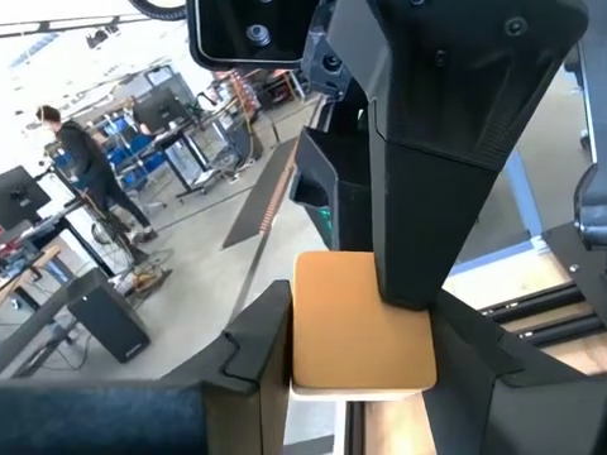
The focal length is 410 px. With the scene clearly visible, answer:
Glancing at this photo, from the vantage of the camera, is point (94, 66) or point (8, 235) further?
point (94, 66)

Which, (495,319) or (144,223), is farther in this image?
(144,223)

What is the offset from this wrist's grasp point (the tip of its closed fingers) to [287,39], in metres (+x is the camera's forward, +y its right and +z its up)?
(0.043, -0.019, 0.090)

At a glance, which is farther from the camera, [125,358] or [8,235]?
[8,235]

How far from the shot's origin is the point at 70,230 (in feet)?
13.709

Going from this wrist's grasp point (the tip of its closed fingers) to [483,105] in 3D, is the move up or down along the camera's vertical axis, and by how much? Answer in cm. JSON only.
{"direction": "up", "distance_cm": 4.7}

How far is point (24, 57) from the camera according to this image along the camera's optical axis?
180.43 inches

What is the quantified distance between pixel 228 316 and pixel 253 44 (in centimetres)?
278.1

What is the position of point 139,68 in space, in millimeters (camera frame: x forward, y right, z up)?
(5361, -2119, 2055)

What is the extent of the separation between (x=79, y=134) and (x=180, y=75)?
1729 millimetres

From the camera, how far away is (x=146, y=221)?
521.8 centimetres

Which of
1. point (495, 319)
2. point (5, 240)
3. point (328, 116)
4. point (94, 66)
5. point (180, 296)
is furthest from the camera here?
point (94, 66)

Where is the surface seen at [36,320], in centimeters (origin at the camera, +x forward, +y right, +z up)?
(314.3, -203.1, -70.7)

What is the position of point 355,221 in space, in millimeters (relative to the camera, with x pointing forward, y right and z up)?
(137, 18, 2)

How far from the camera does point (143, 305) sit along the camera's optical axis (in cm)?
375.1

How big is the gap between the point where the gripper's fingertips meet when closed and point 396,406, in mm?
462

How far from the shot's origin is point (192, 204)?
18.699 feet

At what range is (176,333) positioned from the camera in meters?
3.008

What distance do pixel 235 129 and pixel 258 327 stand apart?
19.767 feet

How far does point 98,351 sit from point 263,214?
1.875m

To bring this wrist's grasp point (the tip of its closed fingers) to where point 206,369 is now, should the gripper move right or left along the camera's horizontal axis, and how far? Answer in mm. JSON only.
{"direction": "left", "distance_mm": 28}

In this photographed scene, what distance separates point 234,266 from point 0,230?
216.8 cm

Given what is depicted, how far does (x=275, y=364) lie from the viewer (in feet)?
0.239

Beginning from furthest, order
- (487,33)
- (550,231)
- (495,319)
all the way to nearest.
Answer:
(550,231) > (495,319) > (487,33)

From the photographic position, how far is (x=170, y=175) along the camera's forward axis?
5.884 meters

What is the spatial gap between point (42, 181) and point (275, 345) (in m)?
5.109

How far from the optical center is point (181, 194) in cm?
605.2
